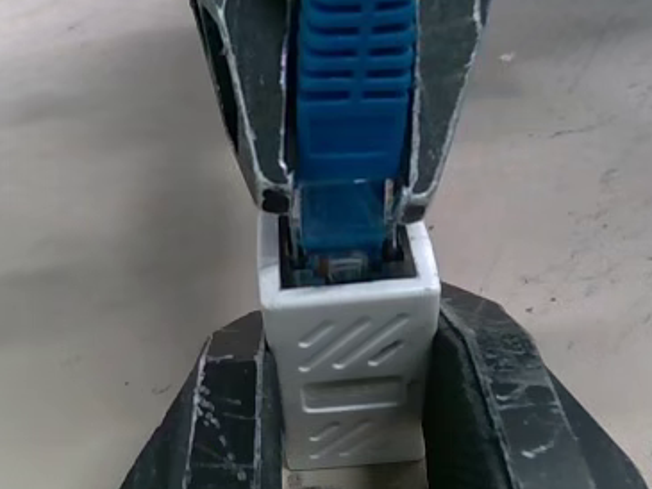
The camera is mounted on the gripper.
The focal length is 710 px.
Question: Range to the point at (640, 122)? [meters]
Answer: Roughly 0.137 meters from the viewpoint.

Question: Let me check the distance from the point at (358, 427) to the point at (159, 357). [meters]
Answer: Somewhere around 0.032 meters.

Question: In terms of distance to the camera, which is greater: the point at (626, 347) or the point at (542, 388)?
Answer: The point at (626, 347) is the more distant one.

